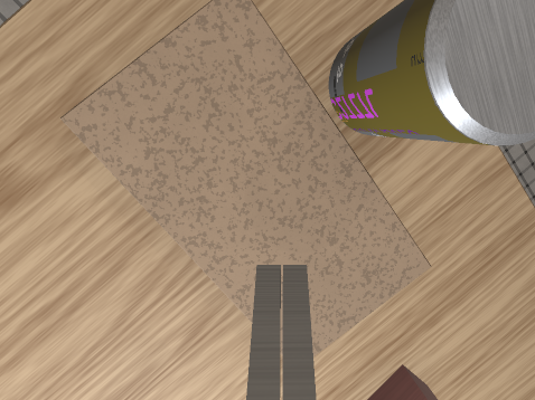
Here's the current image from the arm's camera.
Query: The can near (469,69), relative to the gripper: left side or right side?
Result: Right.
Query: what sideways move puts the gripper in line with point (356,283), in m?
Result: Right by 0.049 m.
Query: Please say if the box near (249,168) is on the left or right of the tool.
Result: Left.
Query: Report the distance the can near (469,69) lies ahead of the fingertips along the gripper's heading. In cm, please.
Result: Around 3.6 cm.
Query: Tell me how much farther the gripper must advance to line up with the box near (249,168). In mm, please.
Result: Around 96 mm.
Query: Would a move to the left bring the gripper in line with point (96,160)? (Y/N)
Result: Y.
